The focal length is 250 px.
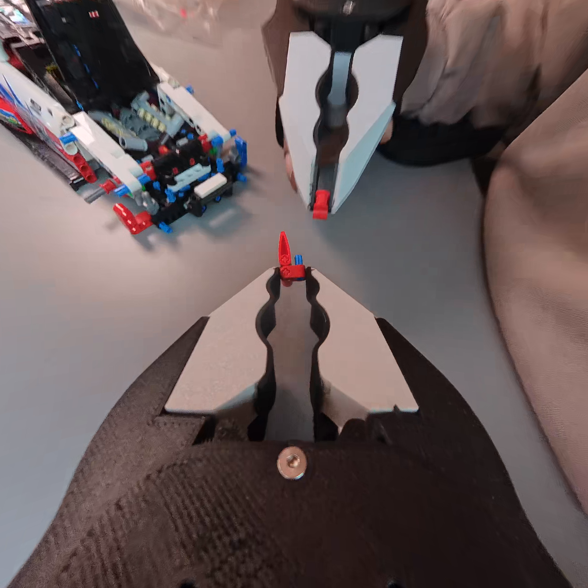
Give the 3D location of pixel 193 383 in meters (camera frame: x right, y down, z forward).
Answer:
(-0.029, 0.025, 0.070)

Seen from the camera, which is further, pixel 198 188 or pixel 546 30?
pixel 546 30

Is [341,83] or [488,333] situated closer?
[341,83]

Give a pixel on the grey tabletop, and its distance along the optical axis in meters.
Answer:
[95,318], 0.154 meters

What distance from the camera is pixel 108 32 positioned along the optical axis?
155mm

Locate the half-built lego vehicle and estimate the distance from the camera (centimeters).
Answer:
(133, 140), 17.2 centimeters

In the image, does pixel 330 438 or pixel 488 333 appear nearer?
pixel 330 438

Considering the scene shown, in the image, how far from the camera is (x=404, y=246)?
0.720 ft

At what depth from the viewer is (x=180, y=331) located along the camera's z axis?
15.9 cm

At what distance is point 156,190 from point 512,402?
298mm

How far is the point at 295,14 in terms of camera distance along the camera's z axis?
146 millimetres

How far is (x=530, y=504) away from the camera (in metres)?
0.146

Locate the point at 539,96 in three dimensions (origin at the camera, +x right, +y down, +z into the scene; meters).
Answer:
(0.247, -0.199, 0.248)

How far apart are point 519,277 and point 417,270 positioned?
7.2cm

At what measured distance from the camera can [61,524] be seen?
0.147ft

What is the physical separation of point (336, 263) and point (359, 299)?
0.035 meters

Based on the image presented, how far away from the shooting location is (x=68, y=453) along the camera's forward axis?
0.406 feet

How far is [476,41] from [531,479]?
0.346 meters

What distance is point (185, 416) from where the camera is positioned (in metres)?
0.063
